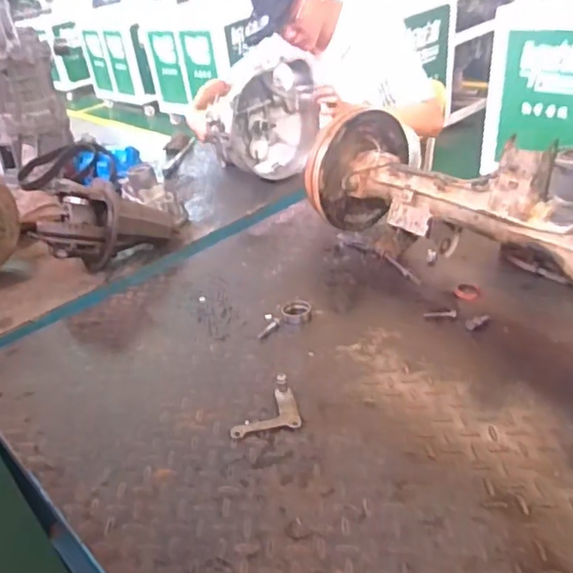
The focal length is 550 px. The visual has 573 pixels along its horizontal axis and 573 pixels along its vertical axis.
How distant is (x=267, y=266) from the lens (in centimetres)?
117.1

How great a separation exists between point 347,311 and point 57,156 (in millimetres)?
1122

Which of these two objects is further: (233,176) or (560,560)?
(233,176)

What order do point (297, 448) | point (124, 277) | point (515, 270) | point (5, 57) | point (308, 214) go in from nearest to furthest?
1. point (297, 448)
2. point (515, 270)
3. point (124, 277)
4. point (308, 214)
5. point (5, 57)

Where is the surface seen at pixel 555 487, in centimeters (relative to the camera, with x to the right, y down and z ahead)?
(30.7, 23.3, 62.8)

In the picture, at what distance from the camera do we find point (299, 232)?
51.21 inches

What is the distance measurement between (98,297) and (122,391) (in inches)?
13.27

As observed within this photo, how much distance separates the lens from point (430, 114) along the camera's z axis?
6.019 ft

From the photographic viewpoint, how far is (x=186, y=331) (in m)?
0.981

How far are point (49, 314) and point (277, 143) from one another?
0.871 meters

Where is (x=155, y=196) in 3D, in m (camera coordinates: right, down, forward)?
(-0.332, -0.217, 1.405)

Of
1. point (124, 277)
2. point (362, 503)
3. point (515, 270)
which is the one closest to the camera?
point (362, 503)

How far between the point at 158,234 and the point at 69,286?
8.95 inches

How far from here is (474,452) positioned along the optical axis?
67.7 centimetres

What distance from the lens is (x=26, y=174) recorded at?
5.502ft

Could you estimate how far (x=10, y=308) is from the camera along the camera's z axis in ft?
3.729

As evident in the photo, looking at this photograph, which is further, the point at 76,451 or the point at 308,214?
the point at 308,214

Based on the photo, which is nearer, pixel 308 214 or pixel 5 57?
pixel 308 214

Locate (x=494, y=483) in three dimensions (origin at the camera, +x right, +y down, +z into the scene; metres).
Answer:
(0.242, 0.232, 0.636)

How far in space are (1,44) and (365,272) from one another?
1.279m

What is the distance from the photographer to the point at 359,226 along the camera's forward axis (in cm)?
127.4

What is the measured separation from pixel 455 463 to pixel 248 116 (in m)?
1.221

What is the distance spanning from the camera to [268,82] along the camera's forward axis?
1612 millimetres
